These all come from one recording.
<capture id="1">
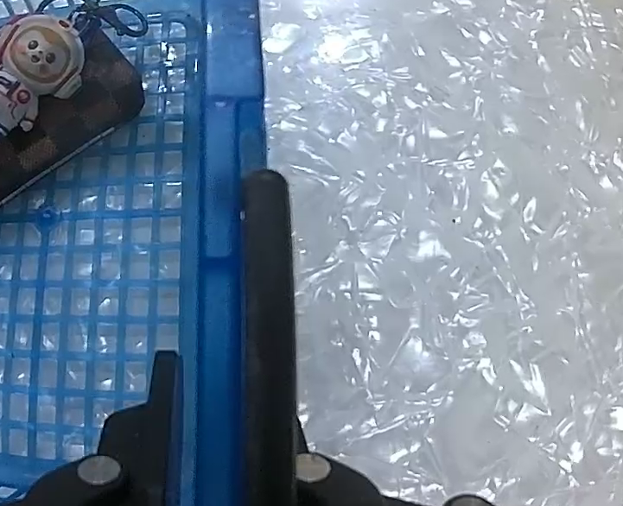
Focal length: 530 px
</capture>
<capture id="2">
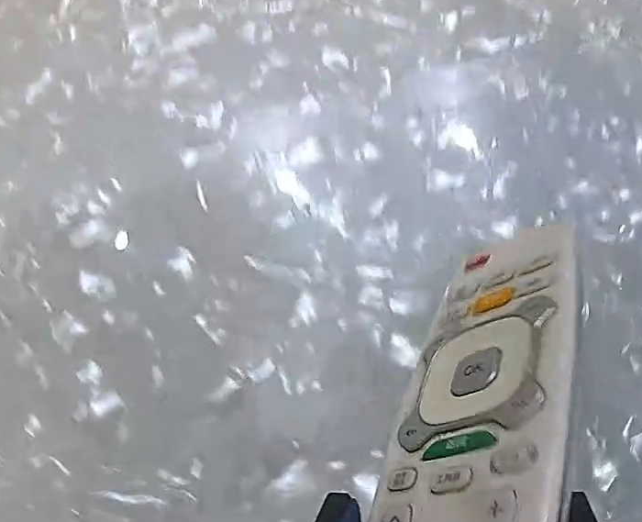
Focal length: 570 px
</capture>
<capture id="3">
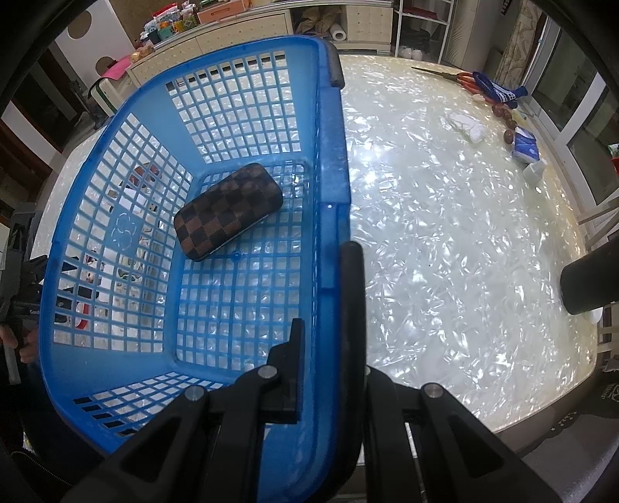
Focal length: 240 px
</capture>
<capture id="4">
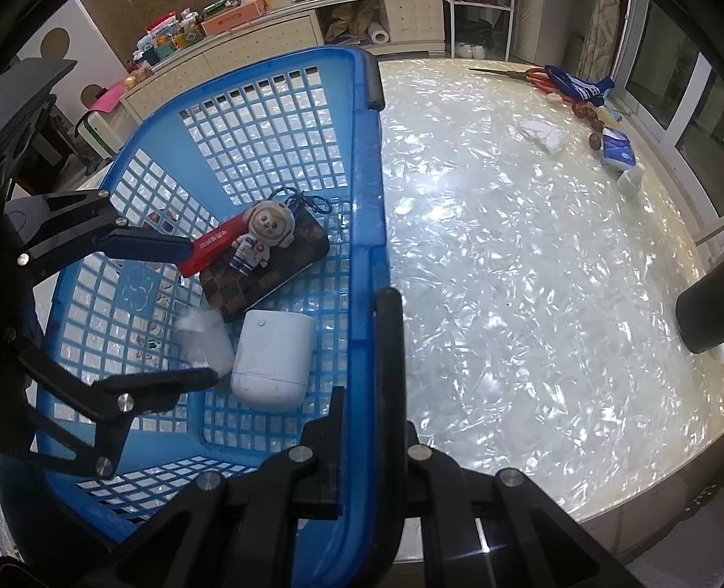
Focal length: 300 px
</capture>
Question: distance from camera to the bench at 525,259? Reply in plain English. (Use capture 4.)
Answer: In camera coordinates, the bench at 525,259 has a depth of 22.0 cm.

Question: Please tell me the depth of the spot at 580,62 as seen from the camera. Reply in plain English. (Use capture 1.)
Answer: The spot at 580,62 has a depth from the camera of 26.1 cm.

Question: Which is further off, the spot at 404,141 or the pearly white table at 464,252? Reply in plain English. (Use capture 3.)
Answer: Out of the spot at 404,141 and the pearly white table at 464,252, the one further from the camera is the spot at 404,141.

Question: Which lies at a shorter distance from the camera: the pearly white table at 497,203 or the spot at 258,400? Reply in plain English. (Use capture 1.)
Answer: Of the pearly white table at 497,203 and the spot at 258,400, the one in front from the camera's view is the spot at 258,400.

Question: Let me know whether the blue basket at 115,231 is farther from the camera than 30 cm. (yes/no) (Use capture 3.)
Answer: no

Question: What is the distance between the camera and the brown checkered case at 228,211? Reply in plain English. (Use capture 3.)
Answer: From where the picture was taken, the brown checkered case at 228,211 is about 20.1 cm away.

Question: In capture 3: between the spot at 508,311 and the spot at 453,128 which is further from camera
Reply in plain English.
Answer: Given the spot at 508,311 and the spot at 453,128, the farther one from the lens is the spot at 453,128.

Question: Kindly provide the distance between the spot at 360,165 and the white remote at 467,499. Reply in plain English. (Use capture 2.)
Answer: The spot at 360,165 and the white remote at 467,499 sit about 13.3 cm from each other.

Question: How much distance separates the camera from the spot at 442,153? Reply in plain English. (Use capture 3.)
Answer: As far as I can tell, the spot at 442,153 is 23.5 cm from the camera.

